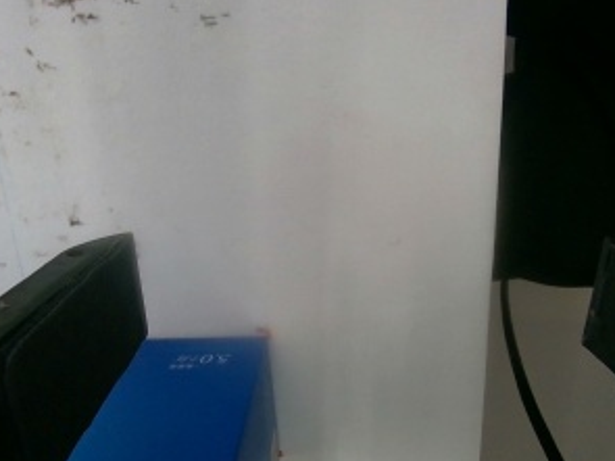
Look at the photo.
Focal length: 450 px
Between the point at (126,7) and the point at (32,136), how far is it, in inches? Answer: Roughly 3.7in
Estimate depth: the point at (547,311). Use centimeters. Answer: Roughly 102.5cm
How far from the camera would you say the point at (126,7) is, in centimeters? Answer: Roughly 24.9cm
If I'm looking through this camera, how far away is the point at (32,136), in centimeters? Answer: Roughly 26.9cm
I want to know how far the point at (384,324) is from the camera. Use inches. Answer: Roughly 11.5in
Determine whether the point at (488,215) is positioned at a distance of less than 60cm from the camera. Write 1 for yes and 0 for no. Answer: 1
